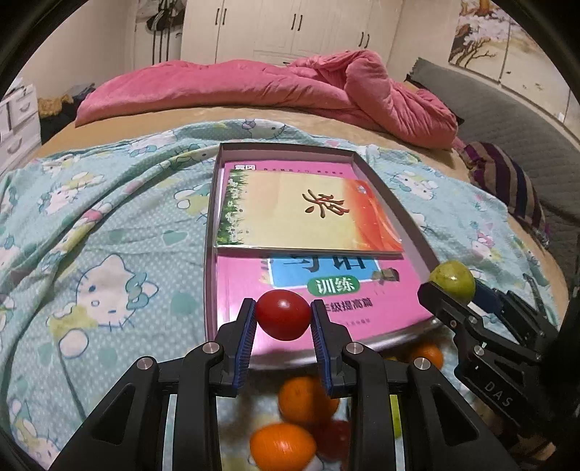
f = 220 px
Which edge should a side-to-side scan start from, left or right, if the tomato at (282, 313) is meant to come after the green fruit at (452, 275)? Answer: right
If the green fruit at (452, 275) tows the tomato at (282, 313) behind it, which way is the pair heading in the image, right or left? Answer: right
